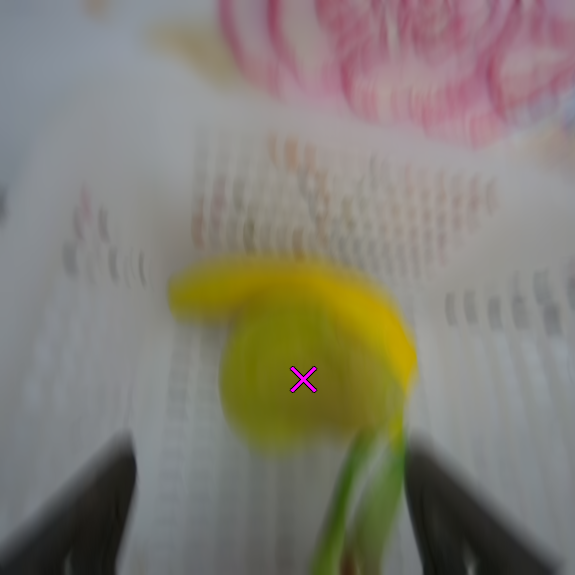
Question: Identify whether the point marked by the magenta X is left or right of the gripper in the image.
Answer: right

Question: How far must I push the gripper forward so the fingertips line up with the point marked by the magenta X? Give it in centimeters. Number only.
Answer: 4.6

